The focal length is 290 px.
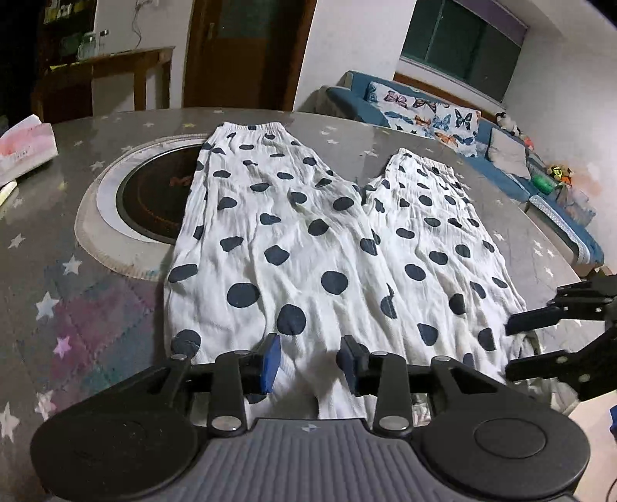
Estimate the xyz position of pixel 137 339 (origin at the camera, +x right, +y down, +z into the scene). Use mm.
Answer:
(-108, 43, 153)

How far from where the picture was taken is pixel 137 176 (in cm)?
28.9

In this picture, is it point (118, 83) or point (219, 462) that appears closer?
point (219, 462)

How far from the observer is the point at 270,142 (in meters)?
0.40

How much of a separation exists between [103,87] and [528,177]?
3993 millimetres

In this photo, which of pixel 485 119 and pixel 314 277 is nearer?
pixel 314 277

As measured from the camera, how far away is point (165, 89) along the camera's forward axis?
163.8 cm

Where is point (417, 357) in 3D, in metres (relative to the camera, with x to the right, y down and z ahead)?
(0.070, 0.057, 0.172)

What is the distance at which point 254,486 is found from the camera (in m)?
0.04

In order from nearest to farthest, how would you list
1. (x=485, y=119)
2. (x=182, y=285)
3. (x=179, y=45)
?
(x=182, y=285), (x=179, y=45), (x=485, y=119)

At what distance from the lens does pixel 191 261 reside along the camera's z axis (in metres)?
0.19

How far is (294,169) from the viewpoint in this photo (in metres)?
0.36

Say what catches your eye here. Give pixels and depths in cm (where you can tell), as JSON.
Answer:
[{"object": "table", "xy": [77, 293], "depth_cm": 16.1}, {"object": "round hob", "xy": [154, 196], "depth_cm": 26.5}, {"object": "tissue pack", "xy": [27, 147]}, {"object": "sofa", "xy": [364, 111], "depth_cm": 139.1}, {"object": "trousers", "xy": [308, 246], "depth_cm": 23.2}]

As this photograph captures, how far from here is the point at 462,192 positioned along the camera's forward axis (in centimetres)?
42.5

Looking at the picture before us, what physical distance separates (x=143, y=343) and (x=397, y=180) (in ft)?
1.21

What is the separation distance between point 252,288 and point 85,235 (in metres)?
0.17

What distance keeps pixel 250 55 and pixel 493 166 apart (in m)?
2.33

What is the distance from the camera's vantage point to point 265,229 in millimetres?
246
